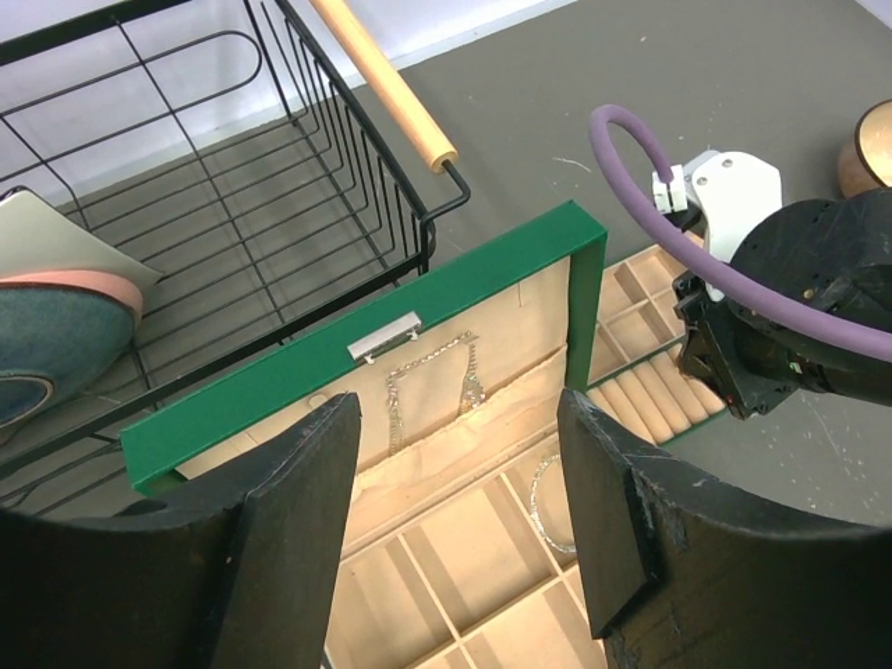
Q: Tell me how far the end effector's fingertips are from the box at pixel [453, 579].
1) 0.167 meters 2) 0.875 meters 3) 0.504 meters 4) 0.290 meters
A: 4)
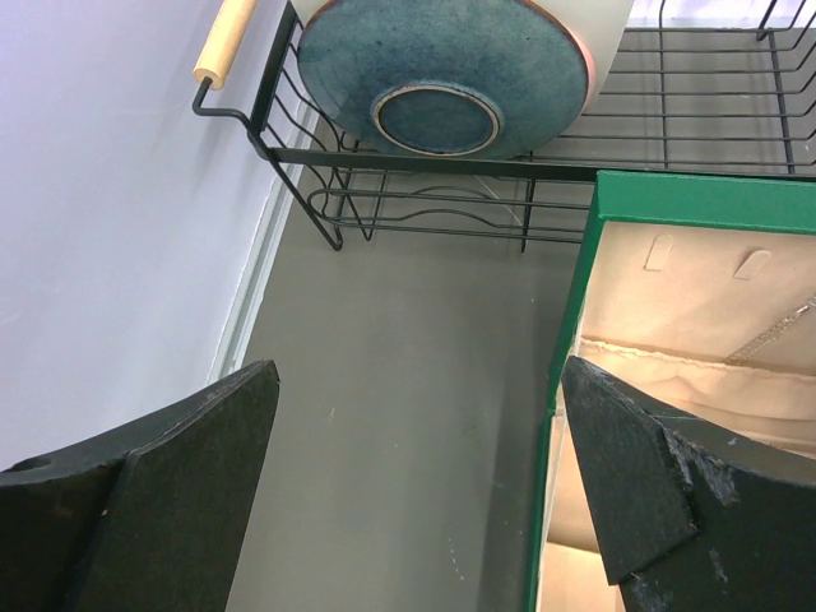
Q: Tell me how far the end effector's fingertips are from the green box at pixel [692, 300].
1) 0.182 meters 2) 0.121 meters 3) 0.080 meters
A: 1)
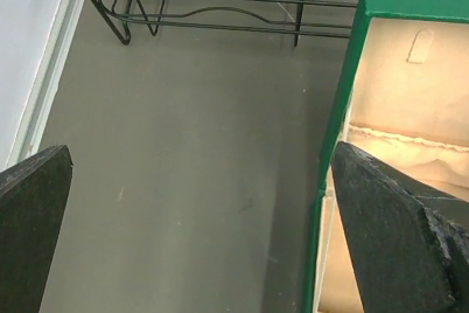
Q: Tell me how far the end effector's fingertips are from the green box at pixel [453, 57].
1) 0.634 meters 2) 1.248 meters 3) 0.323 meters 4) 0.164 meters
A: 4)
